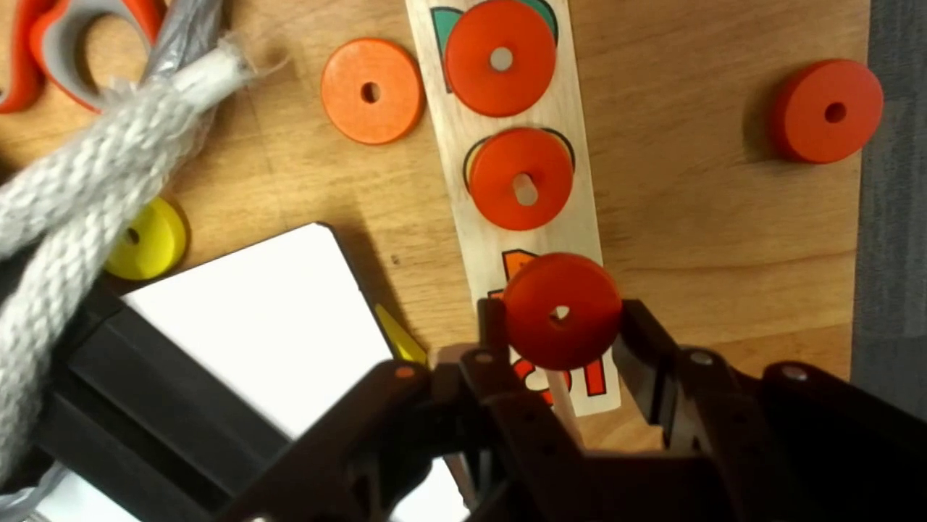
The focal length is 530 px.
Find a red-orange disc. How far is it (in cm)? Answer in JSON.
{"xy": [561, 280], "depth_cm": 15.3}
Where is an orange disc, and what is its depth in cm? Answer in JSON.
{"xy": [371, 80], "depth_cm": 18.8}
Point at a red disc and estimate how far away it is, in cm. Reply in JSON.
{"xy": [523, 151], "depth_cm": 19.3}
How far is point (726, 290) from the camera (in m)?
0.224
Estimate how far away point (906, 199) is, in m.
1.105
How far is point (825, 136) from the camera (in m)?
0.195
